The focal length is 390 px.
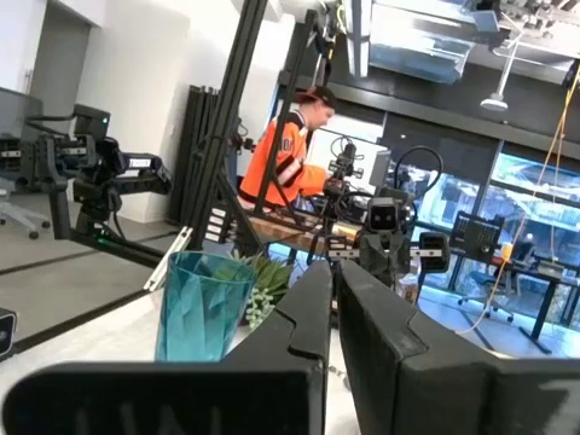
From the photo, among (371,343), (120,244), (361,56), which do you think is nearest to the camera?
(371,343)

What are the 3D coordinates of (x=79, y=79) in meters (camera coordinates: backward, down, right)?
(-4.174, -1.465, -2.230)

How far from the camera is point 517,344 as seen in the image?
3.688 meters

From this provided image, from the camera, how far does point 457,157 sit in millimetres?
4558

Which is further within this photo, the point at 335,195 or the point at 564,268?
the point at 564,268

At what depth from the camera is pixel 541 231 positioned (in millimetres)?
4394

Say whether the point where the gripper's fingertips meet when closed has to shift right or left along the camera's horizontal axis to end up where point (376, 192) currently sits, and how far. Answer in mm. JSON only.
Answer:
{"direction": "right", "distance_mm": 137}

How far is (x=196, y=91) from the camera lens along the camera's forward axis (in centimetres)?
425.7

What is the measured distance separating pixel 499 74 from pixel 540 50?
65.2 cm

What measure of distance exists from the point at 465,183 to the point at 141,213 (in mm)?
3653

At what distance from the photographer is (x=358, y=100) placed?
15.591 ft

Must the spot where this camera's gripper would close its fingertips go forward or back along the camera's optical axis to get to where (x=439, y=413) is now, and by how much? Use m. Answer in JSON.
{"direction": "back", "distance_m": 0.064}

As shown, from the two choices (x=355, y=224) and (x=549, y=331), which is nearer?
(x=355, y=224)

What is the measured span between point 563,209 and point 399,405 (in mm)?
5279

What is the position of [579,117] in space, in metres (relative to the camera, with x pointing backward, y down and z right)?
(-4.216, -1.115, 3.238)

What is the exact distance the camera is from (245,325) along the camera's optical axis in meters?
0.641

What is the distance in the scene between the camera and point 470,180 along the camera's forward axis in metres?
4.536

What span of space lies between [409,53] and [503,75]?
3.340 feet

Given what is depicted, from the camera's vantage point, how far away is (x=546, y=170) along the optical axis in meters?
4.340

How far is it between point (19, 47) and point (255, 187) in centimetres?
305.1

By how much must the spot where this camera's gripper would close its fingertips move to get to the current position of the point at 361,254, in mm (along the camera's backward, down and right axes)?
(-481, 38, 95)

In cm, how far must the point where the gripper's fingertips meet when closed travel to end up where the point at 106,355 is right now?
45.4

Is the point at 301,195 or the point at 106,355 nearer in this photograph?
the point at 106,355

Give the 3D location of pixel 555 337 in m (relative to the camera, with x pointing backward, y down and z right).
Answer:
(-4.078, 1.291, 2.848)

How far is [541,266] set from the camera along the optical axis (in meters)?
4.120

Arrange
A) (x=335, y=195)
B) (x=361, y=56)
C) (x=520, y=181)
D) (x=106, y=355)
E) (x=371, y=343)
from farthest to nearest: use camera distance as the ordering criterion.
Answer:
(x=520, y=181), (x=361, y=56), (x=335, y=195), (x=106, y=355), (x=371, y=343)

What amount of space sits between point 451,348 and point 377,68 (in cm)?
507.1
